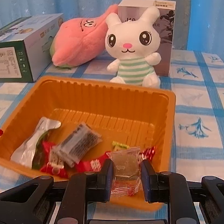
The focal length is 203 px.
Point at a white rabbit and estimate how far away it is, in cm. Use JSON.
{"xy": [132, 42], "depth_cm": 40.2}
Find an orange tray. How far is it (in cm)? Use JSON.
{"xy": [83, 93], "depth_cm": 39.2}
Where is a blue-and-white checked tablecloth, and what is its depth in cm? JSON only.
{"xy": [216, 118], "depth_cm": 40.5}
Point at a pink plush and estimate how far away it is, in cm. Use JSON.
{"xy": [81, 42], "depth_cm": 49.9}
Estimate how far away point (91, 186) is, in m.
0.089
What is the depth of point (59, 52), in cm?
47.7
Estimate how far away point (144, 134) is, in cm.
37.3
